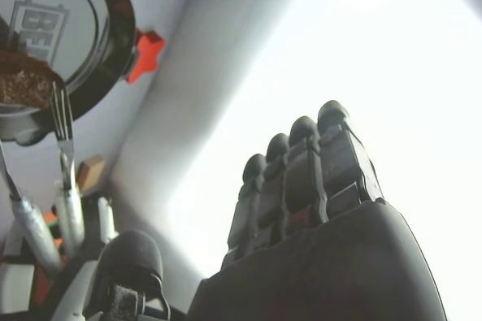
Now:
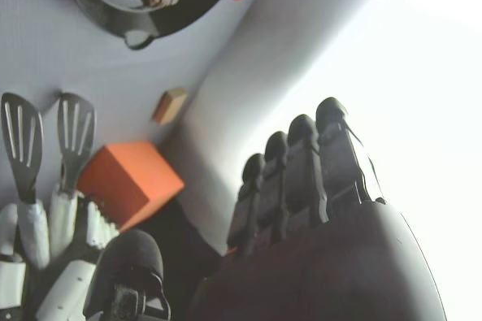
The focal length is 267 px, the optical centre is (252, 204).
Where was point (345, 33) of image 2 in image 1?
[238, 99]
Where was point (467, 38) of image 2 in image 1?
[334, 96]
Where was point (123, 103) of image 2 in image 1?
[35, 181]
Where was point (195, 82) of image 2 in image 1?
[113, 147]
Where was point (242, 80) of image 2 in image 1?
[158, 141]
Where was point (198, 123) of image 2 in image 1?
[125, 180]
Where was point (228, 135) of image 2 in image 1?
[156, 189]
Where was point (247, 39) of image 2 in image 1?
[155, 107]
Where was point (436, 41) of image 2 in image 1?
[310, 101]
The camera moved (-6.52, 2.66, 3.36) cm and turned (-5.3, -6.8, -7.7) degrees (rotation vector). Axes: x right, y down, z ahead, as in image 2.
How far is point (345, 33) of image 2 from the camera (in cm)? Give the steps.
In image 1: (238, 99)
Lens distortion: small
Corrected for the turn = (238, 99) rotated by (5.3, 6.8, 7.7) degrees = (286, 70)
Disparity in x = 286 - 345 = -59 px
Pixels from centre = 286 - 252 = 34 px
Depth = (focal length * move right - pixels from centre * move ahead) / disparity = (267 * (-6.52) - 34 * 3.36) / (-59) = (-1740.84 - 114.24) / (-59) = -1855.08 / (-59) = 31.4 cm
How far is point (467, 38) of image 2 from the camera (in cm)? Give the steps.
In image 1: (334, 96)
Lens distortion: too large to triangulate
Depth ≈ 27.4 cm
